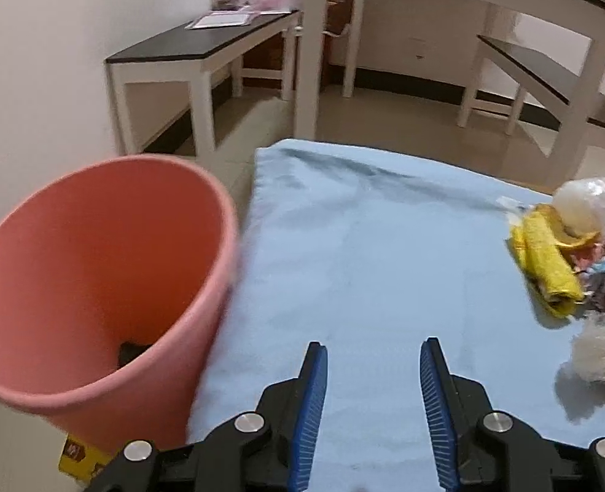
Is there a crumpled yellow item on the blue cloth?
Yes, a crumpled yellow item lies on the right side of the cloth.
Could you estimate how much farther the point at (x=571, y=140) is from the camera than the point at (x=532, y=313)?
45.0cm
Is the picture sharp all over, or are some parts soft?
Some parts look a little soft, especially the rim of the bin and the edges of the crumpled items.
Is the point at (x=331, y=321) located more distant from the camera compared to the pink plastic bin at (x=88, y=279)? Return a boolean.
false
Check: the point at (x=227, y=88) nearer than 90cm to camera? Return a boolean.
false
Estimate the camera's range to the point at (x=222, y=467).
6.6cm
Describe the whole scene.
A gripper with two dark fingers and blue ridged inner pads reaches over a light blue cloth. A large pink bin stands on the left, and crumpled yellow and clear items lie on the right. White-framed furniture with dark tops stands on a tiled floor in the background.
